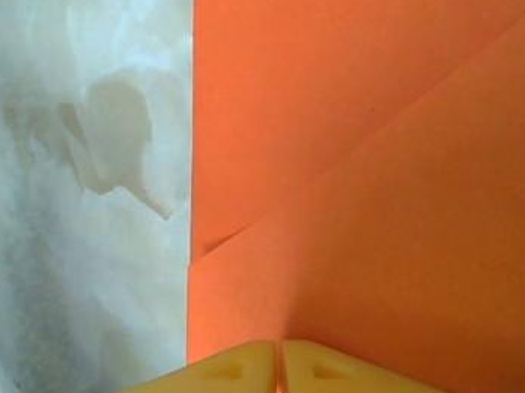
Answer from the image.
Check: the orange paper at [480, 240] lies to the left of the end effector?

no

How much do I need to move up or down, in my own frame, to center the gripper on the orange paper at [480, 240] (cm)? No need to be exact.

Move 3 centimetres up.

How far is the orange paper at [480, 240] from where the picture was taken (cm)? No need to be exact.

Roughly 7 centimetres from the viewpoint.

